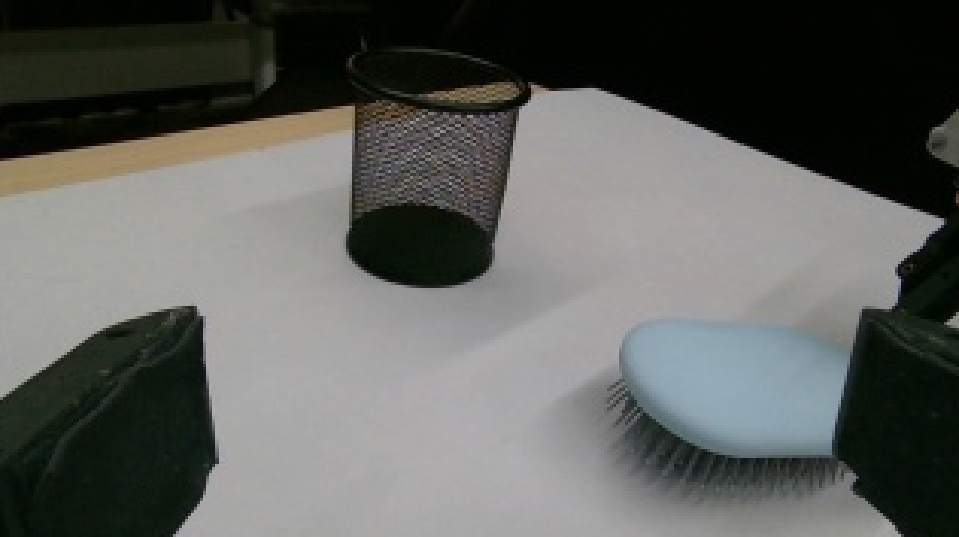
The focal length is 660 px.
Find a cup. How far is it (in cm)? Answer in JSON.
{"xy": [423, 213], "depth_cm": 32.2}
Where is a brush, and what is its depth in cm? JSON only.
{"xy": [726, 392], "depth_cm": 24.9}
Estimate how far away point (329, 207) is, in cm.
40.4
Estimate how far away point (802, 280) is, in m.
0.415
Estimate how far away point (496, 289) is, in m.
0.357
